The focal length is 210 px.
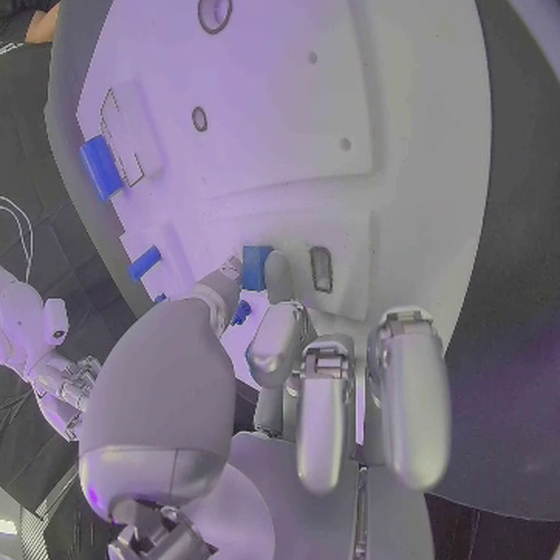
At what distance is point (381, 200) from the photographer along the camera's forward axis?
9.0 cm

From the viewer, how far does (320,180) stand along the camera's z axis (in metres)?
0.101

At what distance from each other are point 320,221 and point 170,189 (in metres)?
0.134

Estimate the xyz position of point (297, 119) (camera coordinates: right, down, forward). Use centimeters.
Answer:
(0.9, -5.6, 8.5)

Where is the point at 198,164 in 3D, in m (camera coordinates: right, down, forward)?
(-0.051, -0.062, 0.126)

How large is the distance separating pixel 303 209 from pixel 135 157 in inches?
5.31

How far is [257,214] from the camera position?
0.130 m

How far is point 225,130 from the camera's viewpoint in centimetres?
10.4

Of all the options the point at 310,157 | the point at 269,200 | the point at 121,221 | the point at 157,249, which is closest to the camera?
the point at 310,157

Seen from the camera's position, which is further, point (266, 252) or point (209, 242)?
point (209, 242)

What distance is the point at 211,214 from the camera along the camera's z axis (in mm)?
154

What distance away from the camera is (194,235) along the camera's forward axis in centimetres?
17.9

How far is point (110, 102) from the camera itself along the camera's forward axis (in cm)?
11.3

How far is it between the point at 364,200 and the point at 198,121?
0.098m

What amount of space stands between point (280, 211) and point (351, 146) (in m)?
0.052

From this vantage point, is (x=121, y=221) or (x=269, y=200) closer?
(x=269, y=200)

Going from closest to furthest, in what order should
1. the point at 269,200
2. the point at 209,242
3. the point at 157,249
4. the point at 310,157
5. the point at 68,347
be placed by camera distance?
the point at 310,157, the point at 269,200, the point at 209,242, the point at 157,249, the point at 68,347

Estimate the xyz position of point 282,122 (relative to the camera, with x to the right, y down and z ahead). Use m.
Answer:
(0.003, -0.057, 0.089)

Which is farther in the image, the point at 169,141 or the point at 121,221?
the point at 121,221

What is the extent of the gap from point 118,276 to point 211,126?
53.9 centimetres

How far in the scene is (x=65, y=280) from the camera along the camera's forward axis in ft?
2.133

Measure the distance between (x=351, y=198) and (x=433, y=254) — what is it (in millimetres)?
44

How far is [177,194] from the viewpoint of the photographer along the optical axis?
0.162 meters
